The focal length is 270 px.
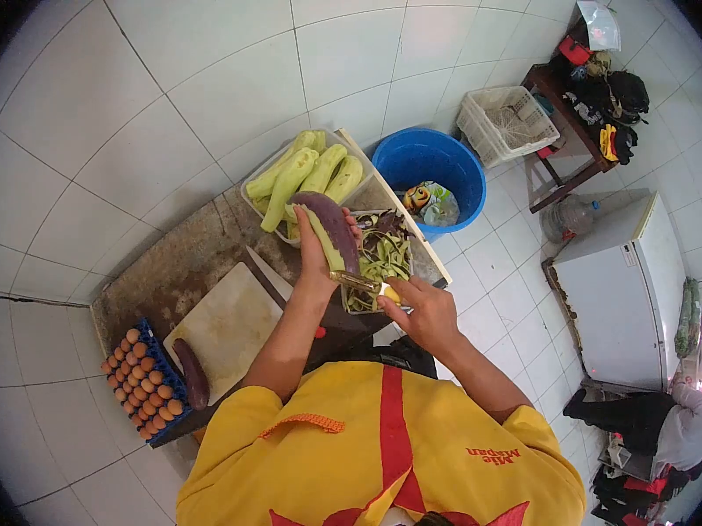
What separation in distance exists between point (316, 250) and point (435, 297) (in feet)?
0.603

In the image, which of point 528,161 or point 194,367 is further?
point 528,161

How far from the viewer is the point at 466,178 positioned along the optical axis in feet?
3.577

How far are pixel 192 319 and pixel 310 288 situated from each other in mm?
421

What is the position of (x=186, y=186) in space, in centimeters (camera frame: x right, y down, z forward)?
(-48.6, -22.8, 66.3)

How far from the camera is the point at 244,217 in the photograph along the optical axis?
2.216ft

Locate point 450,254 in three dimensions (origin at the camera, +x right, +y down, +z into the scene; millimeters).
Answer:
(558, -51, 1439)

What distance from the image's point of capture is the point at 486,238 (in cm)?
147.5

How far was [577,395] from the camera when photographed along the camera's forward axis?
1.176 meters

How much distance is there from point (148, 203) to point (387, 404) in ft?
2.382

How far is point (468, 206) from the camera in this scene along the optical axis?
43.79 inches

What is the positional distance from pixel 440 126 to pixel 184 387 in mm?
1444

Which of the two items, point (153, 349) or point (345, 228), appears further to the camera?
point (153, 349)

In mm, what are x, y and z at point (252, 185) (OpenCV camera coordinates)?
(-216, -170, 548)

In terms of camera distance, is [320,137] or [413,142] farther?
[413,142]

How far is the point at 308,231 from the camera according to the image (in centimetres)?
40.3

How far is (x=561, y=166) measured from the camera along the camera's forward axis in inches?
49.53

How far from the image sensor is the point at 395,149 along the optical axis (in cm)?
108.5

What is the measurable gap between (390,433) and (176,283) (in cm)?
65.3

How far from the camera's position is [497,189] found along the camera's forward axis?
1.532 m

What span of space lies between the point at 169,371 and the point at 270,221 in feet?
1.543

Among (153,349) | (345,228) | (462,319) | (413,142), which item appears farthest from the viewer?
(462,319)

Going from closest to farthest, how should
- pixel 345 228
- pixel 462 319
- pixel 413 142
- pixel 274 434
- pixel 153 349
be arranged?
pixel 274 434, pixel 345 228, pixel 153 349, pixel 413 142, pixel 462 319
